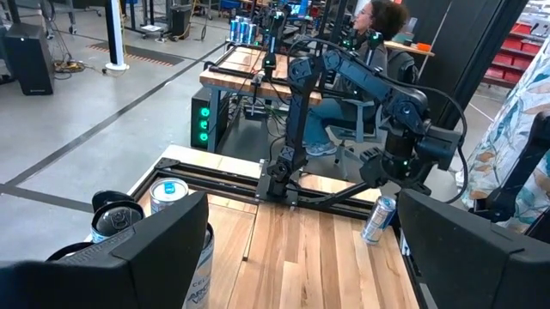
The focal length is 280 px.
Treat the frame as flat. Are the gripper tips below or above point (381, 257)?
Above.
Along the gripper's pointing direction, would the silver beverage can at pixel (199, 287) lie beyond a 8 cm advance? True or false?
True.
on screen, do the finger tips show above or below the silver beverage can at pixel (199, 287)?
Above.
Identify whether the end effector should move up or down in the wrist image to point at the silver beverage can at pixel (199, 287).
down
